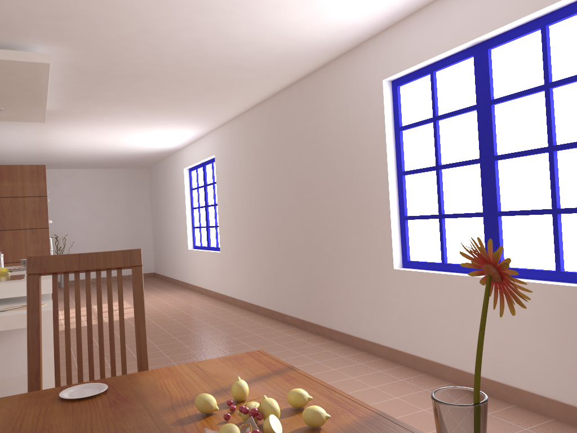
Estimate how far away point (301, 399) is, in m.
1.005
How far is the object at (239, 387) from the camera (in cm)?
109.0
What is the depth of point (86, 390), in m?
1.191
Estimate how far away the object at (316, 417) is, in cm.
92.5
